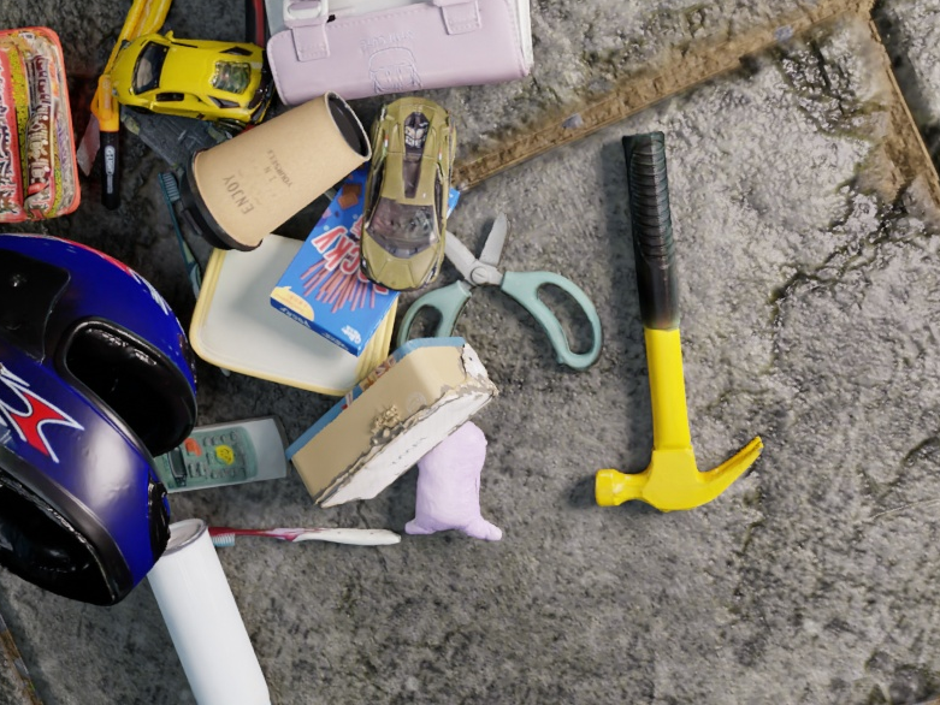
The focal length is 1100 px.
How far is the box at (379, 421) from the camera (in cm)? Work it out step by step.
Edges: (306, 489), (473, 350)
Real size across the line of sight ≈ 17.6 cm
Size in the image = √((473 − 306)² + (489 − 350)²) = 217 px
Distance = focal length × real size / size in the image = 1100 × 17.6 / 217 = 89.2 cm
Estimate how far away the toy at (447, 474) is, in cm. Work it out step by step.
Edges: (470, 421), (471, 537)
Real size across the line of sight ≈ 9.7 cm
Size in the image = √((471 − 470)² + (537 − 421)²) = 116 px
Distance = focal length × real size / size in the image = 1100 × 9.7 / 116 = 92.0 cm
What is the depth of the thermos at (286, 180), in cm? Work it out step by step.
Edges: (196, 224), (348, 104)
Real size across the line of sight ≈ 15.3 cm
Size in the image = √((348 − 196)² + (224 − 104)²) = 194 px
Distance = focal length × real size / size in the image = 1100 × 15.3 / 194 = 86.8 cm
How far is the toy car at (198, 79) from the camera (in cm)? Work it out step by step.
Edges: (104, 73), (271, 99)
Real size across the line of sight ≈ 13.9 cm
Size in the image = √((271 − 104)² + (99 − 73)²) = 169 px
Distance = focal length × real size / size in the image = 1100 × 13.9 / 169 = 90.5 cm
